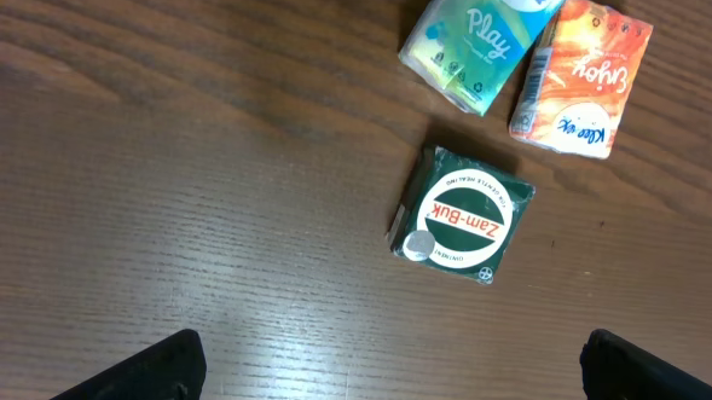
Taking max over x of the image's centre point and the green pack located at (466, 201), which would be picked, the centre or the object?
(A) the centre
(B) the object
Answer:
B
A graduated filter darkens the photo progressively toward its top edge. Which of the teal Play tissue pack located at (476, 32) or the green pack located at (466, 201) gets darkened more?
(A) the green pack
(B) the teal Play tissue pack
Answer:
B
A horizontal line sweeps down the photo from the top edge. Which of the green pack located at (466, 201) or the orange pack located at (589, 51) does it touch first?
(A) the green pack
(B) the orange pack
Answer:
B
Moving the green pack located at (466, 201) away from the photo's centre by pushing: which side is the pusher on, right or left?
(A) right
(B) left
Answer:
B
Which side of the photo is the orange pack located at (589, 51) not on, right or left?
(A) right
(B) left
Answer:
B
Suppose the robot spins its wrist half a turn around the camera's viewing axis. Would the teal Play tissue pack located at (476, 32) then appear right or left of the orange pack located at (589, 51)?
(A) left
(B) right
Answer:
B
